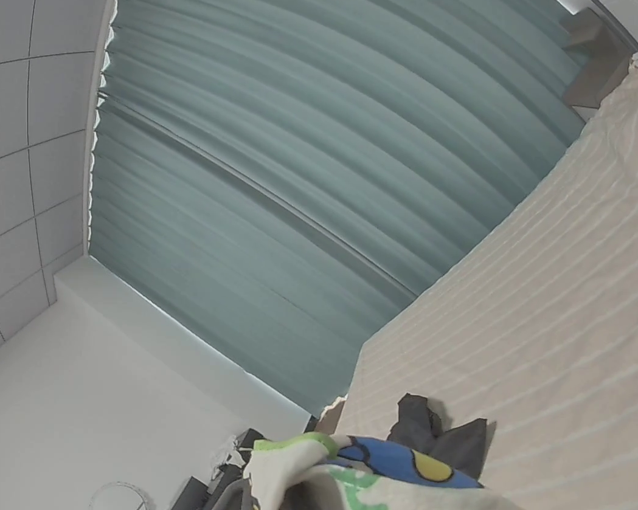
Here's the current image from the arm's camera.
> I need to know if the point at column 144, row 174 is closer than 1.2 metres to the camera. Answer yes or no.
No.
> what depth is the point at column 75, row 476 at
(Unit: metres)
1.62
> Is it the case that the point at column 124, row 173 is closer to the camera than the point at column 365, row 154? Answer yes or no.
No.
> Where along the depth axis is the point at column 215, row 481, counting from the camera in metres?
2.05
> Give me the depth of the point at column 427, row 230. (Unit: metres)
1.77
> How far from the camera would you say the point at column 14, row 462 is in metres?
1.40
